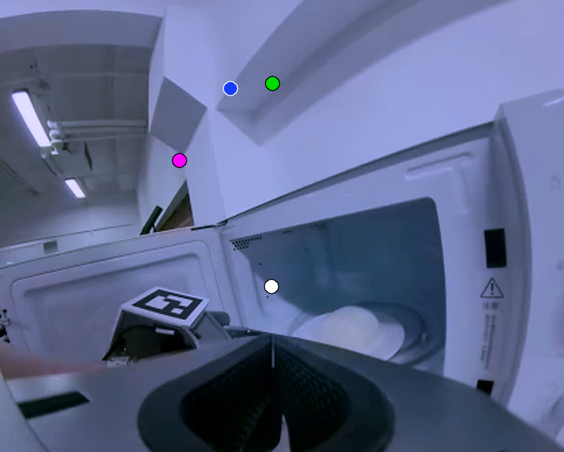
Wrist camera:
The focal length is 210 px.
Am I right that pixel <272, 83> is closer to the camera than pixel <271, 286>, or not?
nope

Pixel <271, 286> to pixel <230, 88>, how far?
641 millimetres

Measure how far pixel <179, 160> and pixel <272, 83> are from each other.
936 millimetres

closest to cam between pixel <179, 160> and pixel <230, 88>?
pixel <230, 88>

